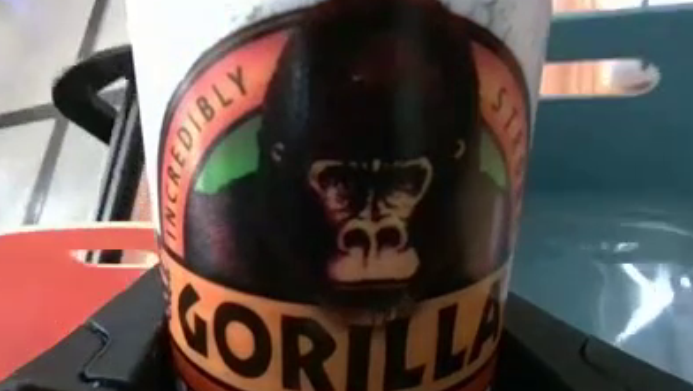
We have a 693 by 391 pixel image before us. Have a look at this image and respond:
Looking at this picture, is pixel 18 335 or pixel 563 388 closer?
pixel 563 388

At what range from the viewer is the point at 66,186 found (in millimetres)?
1735

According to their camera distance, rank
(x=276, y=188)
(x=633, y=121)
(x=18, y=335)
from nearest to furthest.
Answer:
(x=276, y=188) → (x=633, y=121) → (x=18, y=335)

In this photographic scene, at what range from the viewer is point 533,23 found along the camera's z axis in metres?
0.06

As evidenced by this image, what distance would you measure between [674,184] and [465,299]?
0.850ft

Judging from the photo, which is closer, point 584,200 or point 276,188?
point 276,188

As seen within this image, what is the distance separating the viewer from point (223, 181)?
0.06m

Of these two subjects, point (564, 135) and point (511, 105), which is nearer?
point (511, 105)

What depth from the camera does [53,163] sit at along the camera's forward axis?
181.2 cm

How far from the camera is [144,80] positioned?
0.210 feet

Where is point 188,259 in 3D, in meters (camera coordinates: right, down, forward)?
(-0.018, 0.007, 0.064)

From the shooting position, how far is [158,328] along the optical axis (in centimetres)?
7.4

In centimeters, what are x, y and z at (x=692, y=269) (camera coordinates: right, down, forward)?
(15.6, 3.4, 27.8)

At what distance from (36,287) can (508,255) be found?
0.33 m

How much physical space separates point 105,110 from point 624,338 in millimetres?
398

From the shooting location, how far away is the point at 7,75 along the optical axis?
215.0 cm

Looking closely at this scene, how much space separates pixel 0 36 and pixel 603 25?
8.835 ft

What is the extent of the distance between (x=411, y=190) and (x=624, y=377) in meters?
0.03

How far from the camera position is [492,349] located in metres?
0.07

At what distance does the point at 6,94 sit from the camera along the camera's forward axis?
6.863ft

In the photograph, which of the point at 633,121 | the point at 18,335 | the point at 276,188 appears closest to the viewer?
the point at 276,188

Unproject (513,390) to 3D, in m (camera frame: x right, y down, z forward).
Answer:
(0.021, 0.024, 0.074)
